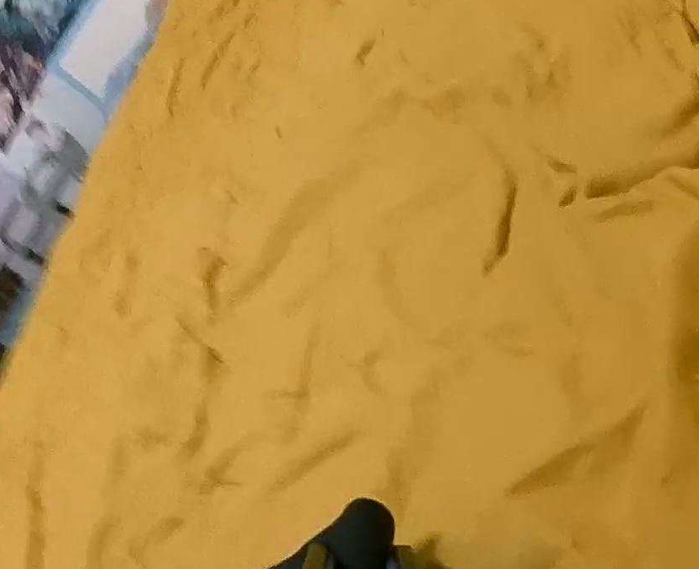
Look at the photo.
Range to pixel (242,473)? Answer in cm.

28.5 cm.

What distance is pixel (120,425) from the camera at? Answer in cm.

48.0 cm.

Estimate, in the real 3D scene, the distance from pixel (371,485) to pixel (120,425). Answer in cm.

34.1 cm.

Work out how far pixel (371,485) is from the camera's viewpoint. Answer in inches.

8.0 in.

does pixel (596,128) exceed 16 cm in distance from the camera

Yep.

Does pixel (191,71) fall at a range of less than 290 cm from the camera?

Yep.

